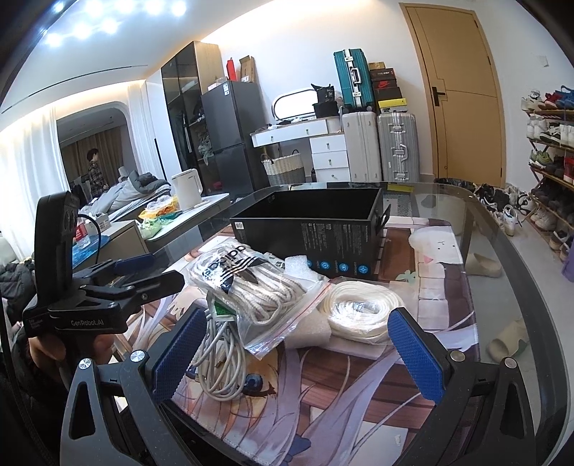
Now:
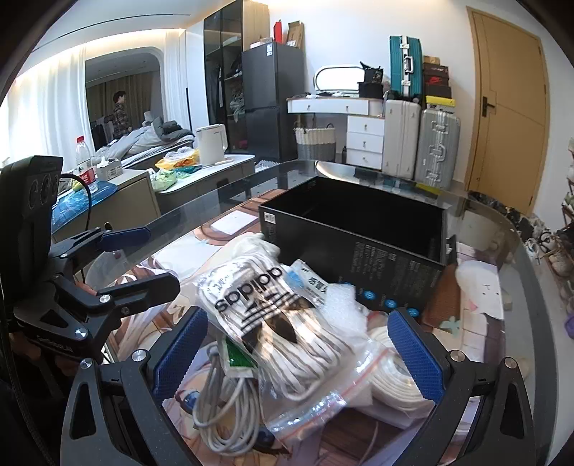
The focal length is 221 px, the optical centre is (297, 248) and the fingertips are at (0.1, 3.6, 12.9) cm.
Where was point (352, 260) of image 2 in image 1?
[303, 239]
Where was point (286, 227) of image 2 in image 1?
[252, 229]
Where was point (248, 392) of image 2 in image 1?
[234, 341]
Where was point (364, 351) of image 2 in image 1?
[313, 289]
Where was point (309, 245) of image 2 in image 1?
[272, 240]
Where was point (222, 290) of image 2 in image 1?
[206, 265]
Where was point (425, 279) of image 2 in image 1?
[359, 236]
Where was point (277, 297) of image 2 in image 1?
[242, 261]
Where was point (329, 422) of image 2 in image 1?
[305, 361]
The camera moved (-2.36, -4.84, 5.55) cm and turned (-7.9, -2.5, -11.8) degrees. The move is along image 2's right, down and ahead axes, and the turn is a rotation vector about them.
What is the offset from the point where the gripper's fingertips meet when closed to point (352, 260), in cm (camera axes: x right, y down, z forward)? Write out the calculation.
In image 1: (303, 239)
Lens distortion: small
Corrected for the turn = (303, 239) rotated by (7.9, 2.5, 11.8) degrees = (318, 211)
Shift in y = 211 - 260 = -49 px
Pixels from centre = 211 - 248 = -37 px
Depth = (focal length * move down - pixels from centre * move ahead) / shift = (221 * (-4.84) - (-37) * 5.55) / (-49) = (-1069.64 - (-205.35)) / (-49) = -864.29 / (-49) = 17.6 cm
Right of the camera = (x - centre x) * depth / focal length = (352 - 297) * 17.6 / 221 = 4.4 cm
Down from the camera = (y - centre y) * depth / focal length = (260 - 248) * 17.6 / 221 = 1.0 cm
From the fingertips = (right, down, depth) - fingertips = (4.4, 1.0, 17.6) - (0.1, 3.6, 12.9) = (4.3, -2.6, 4.7) cm
Between the fingers? no
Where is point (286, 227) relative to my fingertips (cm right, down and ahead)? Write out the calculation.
In image 1: (252, 229)
Lens distortion: small
Corrected for the turn = (252, 229) rotated by (7.9, 2.5, 11.8) degrees = (269, 190)
Shift in y = 190 - 227 = -37 px
Pixels from centre = 190 - 248 = -58 px
Depth = (focal length * move down - pixels from centre * move ahead) / shift = (221 * (-4.84) - (-58) * 5.55) / (-37) = (-1069.64 - (-321.9)) / (-37) = -747.74 / (-37) = 20.2 cm
Right of the camera = (x - centre x) * depth / focal length = (286 - 297) * 20.2 / 221 = -1.0 cm
Down from the camera = (y - centre y) * depth / focal length = (227 - 248) * 20.2 / 221 = -1.9 cm
From the fingertips = (right, down, depth) - fingertips = (-1.0, -1.9, 20.2) - (0.1, 3.6, 12.9) = (-1.1, -5.5, 7.3) cm
Between the fingers? no
